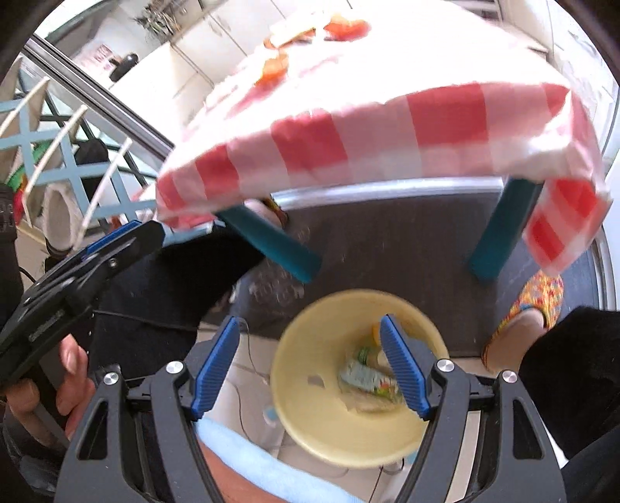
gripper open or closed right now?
open

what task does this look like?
putting trash in a bin or taking it out

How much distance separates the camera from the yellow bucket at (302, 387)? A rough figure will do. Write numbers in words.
thirty-one centimetres

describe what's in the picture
A gripper with blue pads is over a yellow bin with some packaging in it, next to a table with a red-and-white checked cloth and teal legs, and people's hands and feet are partly in view.

